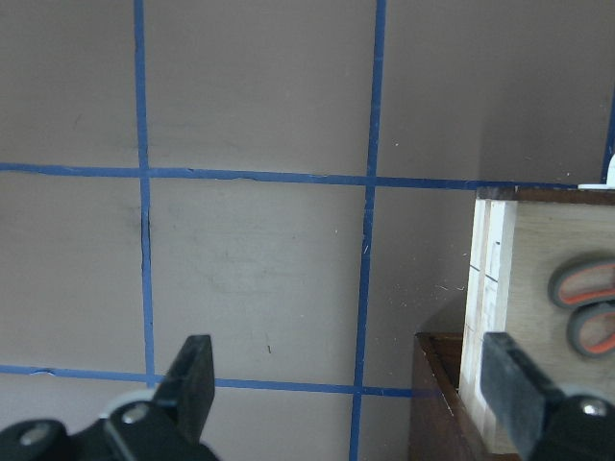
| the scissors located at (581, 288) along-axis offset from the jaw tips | 19.7 cm |
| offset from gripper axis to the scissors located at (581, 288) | 19.7 cm to the right, then 4.9 cm down |
